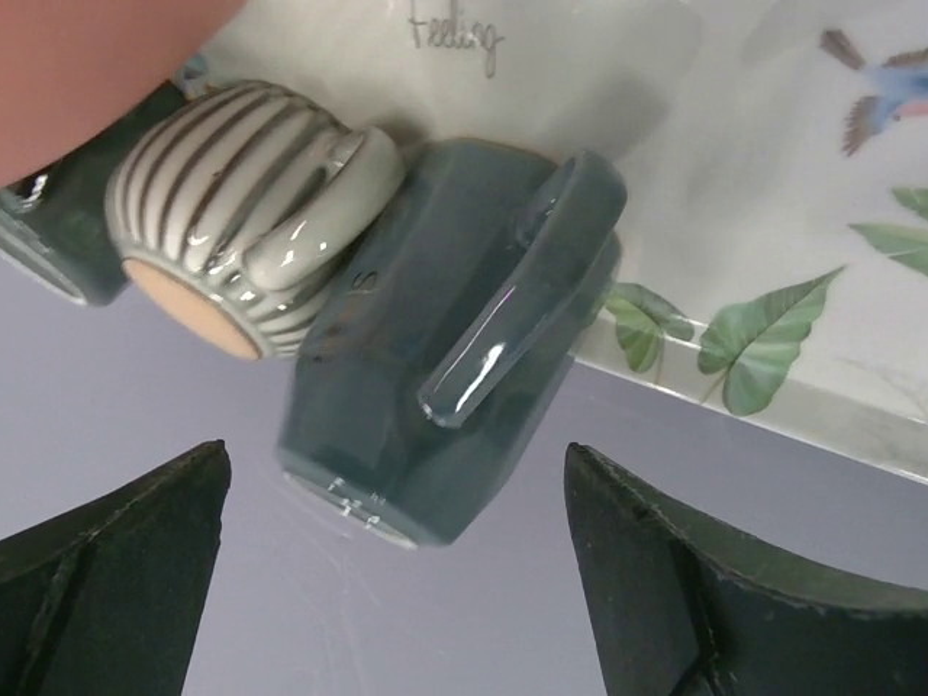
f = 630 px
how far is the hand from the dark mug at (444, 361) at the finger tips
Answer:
2.8cm
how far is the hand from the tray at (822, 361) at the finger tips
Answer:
15.0cm
